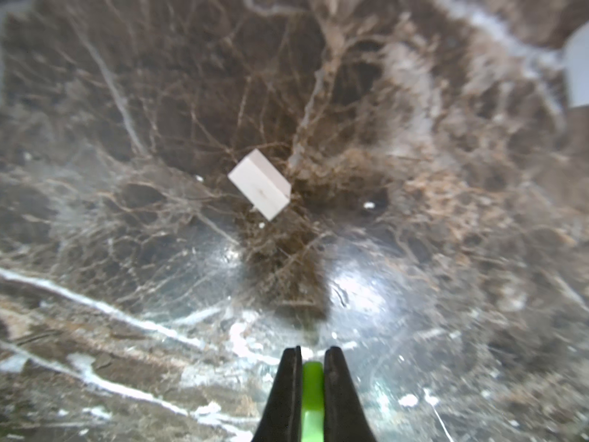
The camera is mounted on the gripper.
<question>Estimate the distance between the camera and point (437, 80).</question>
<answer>roughly 0.072 m</answer>
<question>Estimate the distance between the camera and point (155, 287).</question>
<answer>roughly 0.101 m</answer>
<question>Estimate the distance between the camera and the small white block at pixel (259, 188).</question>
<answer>roughly 0.067 m</answer>
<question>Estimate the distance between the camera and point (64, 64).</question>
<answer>roughly 0.074 m</answer>
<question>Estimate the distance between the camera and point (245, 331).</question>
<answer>roughly 0.108 m</answer>
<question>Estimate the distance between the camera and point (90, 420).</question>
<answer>roughly 0.131 m</answer>
